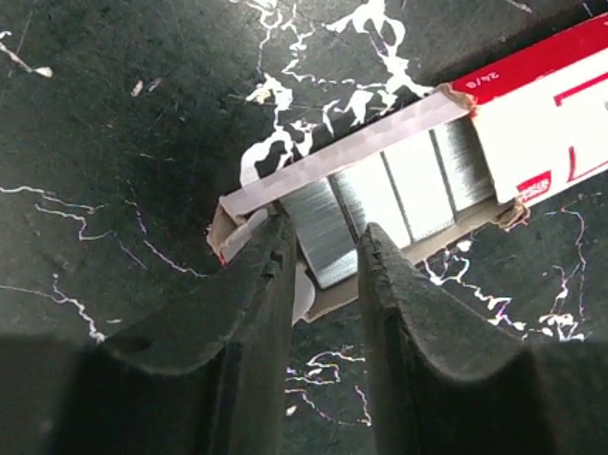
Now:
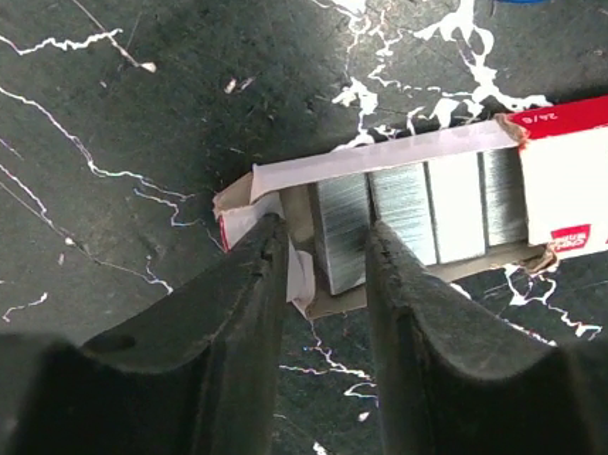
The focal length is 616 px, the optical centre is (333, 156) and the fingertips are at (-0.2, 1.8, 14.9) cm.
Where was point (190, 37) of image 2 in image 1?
[90, 38]
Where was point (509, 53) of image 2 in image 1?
[420, 42]
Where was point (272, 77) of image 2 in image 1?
[182, 77]
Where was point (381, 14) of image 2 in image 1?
[293, 8]
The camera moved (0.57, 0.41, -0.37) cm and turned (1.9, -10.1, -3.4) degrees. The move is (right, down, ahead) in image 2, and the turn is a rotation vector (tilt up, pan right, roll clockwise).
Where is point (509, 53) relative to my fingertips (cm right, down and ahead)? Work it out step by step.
Same point in image 1: (420, 42)
Lens distortion: small
Without the rotation = (420, 42) rotated by (-1.9, 10.1, 3.4) degrees = (540, 67)
Parallax in x = 540 - 509 = 31 px
Pixels from centre = 540 - 333 = 207 px
Depth = (focal length * move right - pixels from centre * move ahead) / parallax = (616 * 0.57 - 207 * (-0.37)) / 31 = (351.12 - (-76.59)) / 31 = 427.71 / 31 = 13.8 cm
Right of the camera = (x - centre x) * depth / focal length = (509 - 333) * 13.8 / 616 = 3.9 cm
Down from the camera = (y - centre y) * depth / focal length = (53 - 156) * 13.8 / 616 = -2.3 cm
From the fingertips = (right, down, depth) - fingertips = (3.9, -2.3, 13.8) - (-0.2, 1.8, 14.9) = (4.1, -4.1, -1.1) cm
Is that point where the fingertips would close? no
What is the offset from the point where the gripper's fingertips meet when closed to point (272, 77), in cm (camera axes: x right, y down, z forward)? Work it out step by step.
Same point in image 1: (182, 77)
Lens distortion: small
Without the rotation = (182, 77) rotated by (-1.9, 10.1, 3.4) degrees = (298, 94)
Parallax in x = 298 - 272 = 26 px
Pixels from centre = 298 - 333 = -35 px
Depth = (focal length * move right - pixels from centre * move ahead) / parallax = (616 * 0.57 - (-35) * (-0.37)) / 26 = (351.12 - 12.95) / 26 = 338.17 / 26 = 13.0 cm
Right of the camera = (x - centre x) * depth / focal length = (272 - 333) * 13.0 / 616 = -1.3 cm
Down from the camera = (y - centre y) * depth / focal length = (77 - 156) * 13.0 / 616 = -1.7 cm
From the fingertips = (right, down, depth) - fingertips = (-1.3, -1.7, 13.0) - (-0.2, 1.8, 14.9) = (-1.1, -3.5, -1.9) cm
Is that point where the fingertips would close? no
